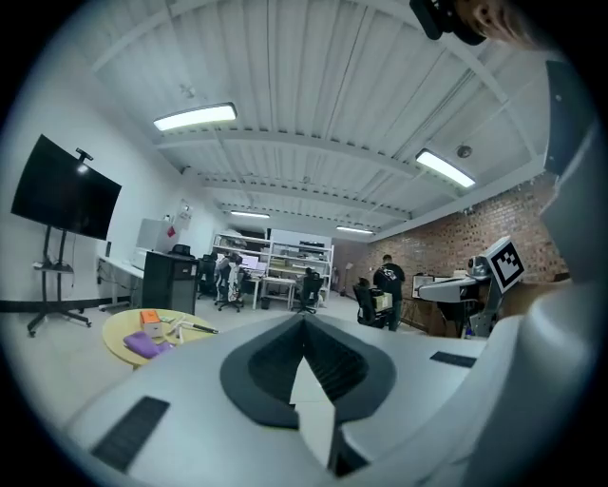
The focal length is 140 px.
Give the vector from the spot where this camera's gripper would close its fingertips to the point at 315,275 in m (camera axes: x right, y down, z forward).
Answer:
(0.347, 1.237, 5.086)

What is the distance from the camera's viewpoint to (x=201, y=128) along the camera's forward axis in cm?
252.0

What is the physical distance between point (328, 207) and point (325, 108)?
4.290 m

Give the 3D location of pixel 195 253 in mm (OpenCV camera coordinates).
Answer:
(-4734, 565, 5267)

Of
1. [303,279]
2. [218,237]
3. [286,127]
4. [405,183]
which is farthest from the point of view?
[218,237]

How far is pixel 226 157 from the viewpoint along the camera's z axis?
3.427 metres

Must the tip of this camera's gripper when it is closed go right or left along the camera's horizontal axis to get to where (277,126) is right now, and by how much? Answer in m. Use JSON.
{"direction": "left", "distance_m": 0.608}

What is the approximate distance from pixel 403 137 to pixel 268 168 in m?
3.607

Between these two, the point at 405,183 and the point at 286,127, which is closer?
the point at 286,127

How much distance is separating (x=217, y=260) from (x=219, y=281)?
153.8 cm

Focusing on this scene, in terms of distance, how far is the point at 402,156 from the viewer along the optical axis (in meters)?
2.633

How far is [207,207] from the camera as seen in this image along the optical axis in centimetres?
590.0

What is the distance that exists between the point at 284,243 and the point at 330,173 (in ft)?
15.359

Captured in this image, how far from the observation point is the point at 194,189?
15.333 ft

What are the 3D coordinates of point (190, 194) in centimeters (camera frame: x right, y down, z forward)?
(-439.5, -174.1, 449.3)

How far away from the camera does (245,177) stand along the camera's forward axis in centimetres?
468.3

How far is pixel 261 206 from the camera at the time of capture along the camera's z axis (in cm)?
724.1

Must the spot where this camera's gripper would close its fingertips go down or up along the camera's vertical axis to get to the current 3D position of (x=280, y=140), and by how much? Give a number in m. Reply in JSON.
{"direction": "up", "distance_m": 2.194}

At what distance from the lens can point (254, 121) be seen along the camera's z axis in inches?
95.72

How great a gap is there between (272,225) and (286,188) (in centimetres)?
295.9

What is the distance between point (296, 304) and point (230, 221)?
18.966 feet

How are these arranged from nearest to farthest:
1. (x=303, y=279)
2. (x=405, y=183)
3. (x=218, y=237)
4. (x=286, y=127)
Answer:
(x=286, y=127)
(x=405, y=183)
(x=303, y=279)
(x=218, y=237)

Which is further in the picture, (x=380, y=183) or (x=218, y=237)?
(x=218, y=237)

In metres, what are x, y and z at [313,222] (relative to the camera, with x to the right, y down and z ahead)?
(0.415, -0.972, 7.627)

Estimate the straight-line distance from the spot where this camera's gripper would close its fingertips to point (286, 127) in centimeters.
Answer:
349.1

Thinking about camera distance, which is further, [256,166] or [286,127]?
[256,166]

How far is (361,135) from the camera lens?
2413mm
